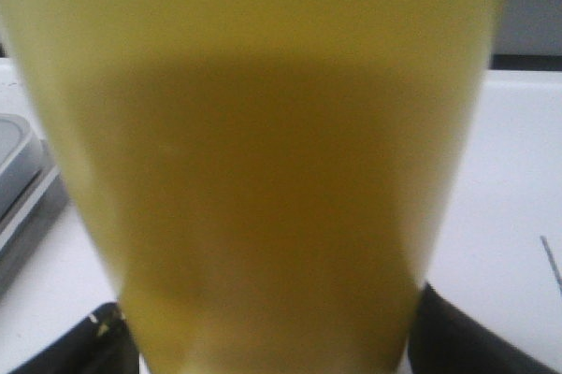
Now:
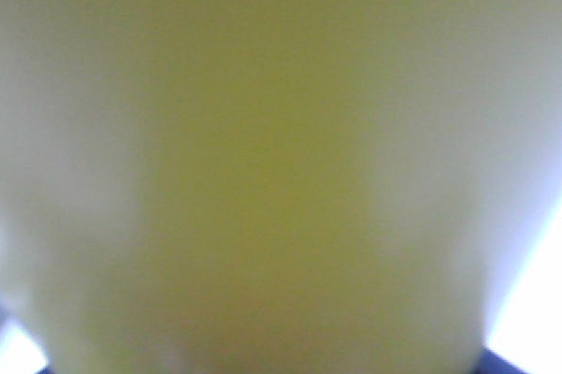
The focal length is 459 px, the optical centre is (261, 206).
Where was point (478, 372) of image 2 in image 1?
on the gripper
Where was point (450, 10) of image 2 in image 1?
out of view
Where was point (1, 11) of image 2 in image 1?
out of view
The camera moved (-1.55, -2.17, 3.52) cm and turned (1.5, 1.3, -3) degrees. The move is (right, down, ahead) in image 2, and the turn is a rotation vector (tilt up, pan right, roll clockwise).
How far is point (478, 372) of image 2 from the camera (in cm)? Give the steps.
In image 1: it moves with the camera, so can't triangulate
Estimated depth ≈ 7.8 cm
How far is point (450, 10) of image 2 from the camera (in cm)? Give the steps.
In image 1: out of view, so can't triangulate
Estimated depth ≈ 8.3 cm
